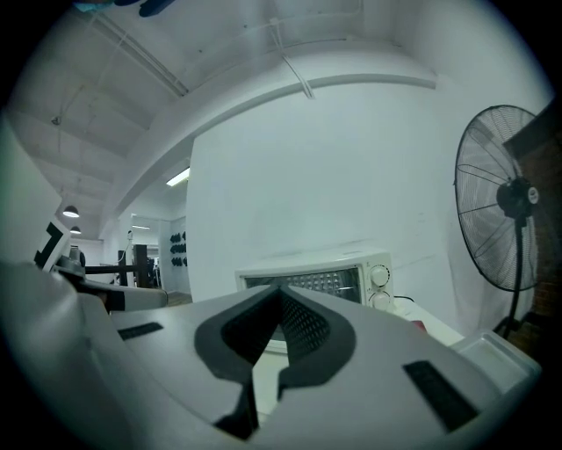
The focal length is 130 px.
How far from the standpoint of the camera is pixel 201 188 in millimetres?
824

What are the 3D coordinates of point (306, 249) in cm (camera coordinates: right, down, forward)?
(10.5, 12.5, 57.4)

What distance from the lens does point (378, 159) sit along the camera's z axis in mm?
533

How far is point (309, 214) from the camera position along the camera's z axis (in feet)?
1.95

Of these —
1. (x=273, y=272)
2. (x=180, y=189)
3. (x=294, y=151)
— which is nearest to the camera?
(x=273, y=272)

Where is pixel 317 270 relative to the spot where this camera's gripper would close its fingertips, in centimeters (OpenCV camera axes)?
(9.1, 6.5, 19.5)

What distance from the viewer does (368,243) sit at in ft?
1.65

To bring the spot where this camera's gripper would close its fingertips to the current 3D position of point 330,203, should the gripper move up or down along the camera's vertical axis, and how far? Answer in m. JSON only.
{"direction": "up", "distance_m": 0.132}

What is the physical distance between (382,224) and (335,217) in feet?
0.70

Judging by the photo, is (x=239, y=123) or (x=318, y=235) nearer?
(x=318, y=235)

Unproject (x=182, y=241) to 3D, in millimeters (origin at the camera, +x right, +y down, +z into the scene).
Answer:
(-2815, 569, 3193)

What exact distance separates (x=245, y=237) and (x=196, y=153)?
0.88m

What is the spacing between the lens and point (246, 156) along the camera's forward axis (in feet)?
2.46

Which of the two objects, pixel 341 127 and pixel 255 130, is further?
pixel 255 130

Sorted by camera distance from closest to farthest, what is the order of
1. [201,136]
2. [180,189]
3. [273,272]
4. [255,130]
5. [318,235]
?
[273,272], [318,235], [255,130], [201,136], [180,189]

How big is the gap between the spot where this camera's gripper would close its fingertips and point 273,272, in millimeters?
245

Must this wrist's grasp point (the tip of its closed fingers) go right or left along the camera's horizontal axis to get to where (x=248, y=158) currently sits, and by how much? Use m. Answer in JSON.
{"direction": "left", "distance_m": 0.193}

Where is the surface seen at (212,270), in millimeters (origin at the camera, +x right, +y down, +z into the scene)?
(-405, 288, 697)

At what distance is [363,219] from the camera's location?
524 mm

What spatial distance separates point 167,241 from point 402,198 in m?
4.99

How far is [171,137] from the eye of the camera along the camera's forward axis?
1067 millimetres

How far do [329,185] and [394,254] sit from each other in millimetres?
424

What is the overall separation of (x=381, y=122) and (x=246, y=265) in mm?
1096

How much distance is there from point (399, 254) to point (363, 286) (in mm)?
371

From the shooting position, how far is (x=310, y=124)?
66.5 cm

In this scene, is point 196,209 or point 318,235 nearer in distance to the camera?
point 318,235

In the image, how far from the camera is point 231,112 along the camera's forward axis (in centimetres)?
83.4
